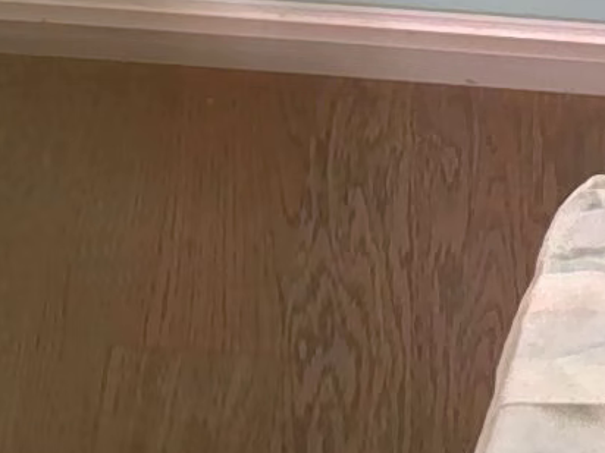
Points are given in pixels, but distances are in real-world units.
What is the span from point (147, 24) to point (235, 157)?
0.12m

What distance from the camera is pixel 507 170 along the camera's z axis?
2.398 feet

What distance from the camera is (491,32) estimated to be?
68.4cm

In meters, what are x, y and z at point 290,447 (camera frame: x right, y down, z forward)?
(-0.006, 0.164, 0.713)

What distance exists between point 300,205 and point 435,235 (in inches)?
4.25

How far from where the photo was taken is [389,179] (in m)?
0.75

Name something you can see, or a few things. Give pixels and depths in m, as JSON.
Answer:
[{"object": "brown wood floor", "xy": [34, 295], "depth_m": 0.784}]

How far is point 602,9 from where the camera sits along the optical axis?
632mm

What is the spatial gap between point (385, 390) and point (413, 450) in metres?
0.05

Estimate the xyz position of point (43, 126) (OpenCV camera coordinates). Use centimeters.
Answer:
(-19.5, -7.8, 82.0)

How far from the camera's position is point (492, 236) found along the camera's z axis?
0.72 metres

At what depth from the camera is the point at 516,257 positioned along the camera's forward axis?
71.4 centimetres

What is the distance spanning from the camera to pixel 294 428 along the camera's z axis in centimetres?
71.6

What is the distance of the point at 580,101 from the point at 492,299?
17.6 cm

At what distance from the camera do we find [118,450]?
73.9cm
